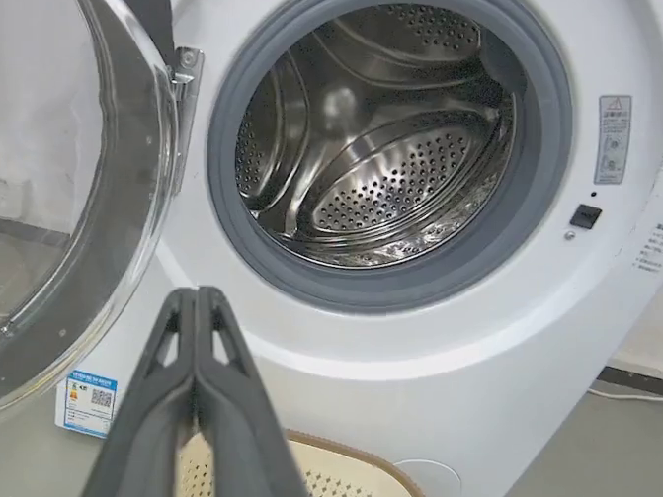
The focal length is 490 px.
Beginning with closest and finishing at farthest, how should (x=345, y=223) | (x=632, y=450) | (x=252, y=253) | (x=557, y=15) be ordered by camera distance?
(x=557, y=15) < (x=252, y=253) < (x=345, y=223) < (x=632, y=450)

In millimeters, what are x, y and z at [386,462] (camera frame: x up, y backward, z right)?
(-257, -592, 64)

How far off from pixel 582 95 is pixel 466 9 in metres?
0.13

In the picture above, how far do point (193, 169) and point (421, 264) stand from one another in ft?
0.90

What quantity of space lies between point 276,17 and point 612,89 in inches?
11.80

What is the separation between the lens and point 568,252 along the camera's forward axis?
54.9 cm

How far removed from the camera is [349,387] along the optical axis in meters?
0.58

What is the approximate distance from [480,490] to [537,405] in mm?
151

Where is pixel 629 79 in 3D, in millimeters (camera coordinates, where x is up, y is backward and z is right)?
(144, -484, 250)

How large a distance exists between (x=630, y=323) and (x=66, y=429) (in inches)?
27.89

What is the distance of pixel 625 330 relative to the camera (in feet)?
1.86

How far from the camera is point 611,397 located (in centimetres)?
122.6

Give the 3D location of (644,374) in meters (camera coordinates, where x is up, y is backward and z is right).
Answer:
(-0.294, -1.270, 0.704)

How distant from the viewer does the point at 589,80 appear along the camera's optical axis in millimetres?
482

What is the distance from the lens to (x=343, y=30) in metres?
0.75

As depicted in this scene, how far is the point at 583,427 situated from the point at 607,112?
808 millimetres

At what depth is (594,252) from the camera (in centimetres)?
55.0

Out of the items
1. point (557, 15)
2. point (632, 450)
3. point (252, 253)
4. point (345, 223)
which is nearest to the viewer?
point (557, 15)

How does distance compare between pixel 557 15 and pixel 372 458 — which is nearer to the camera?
pixel 557 15

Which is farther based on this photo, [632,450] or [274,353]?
[632,450]

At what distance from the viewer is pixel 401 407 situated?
23.53 inches

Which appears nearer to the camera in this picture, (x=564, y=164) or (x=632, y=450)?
(x=564, y=164)

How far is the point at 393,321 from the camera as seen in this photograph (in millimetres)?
569
